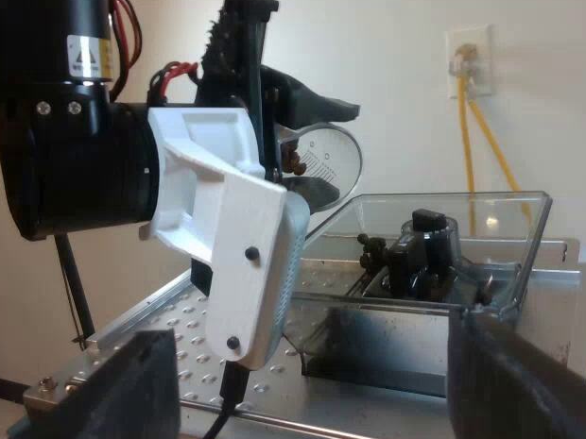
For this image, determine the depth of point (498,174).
Approximately 107.4 cm.
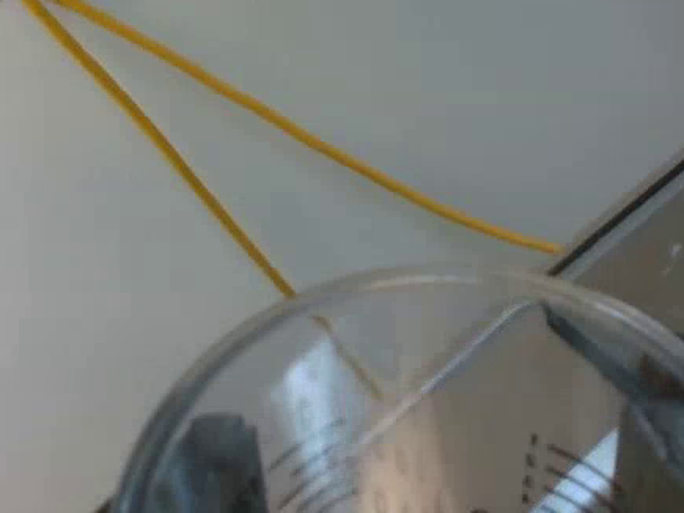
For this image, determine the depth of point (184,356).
Approximately 98.7 cm.
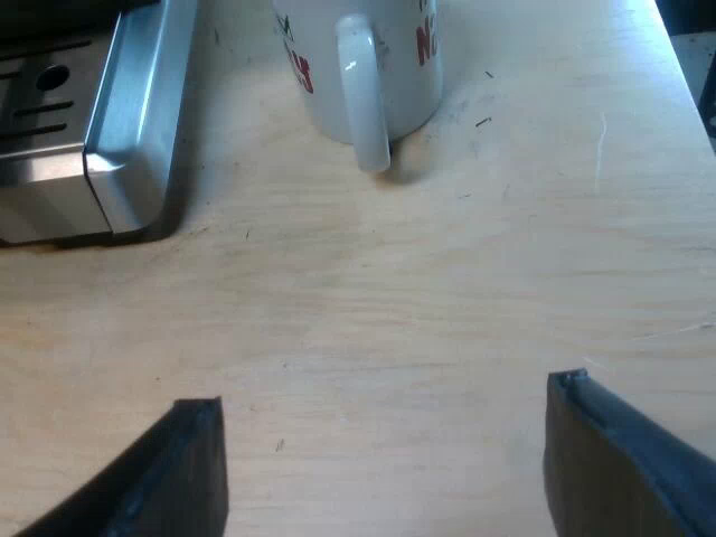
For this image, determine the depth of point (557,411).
Approximately 10.9 cm.
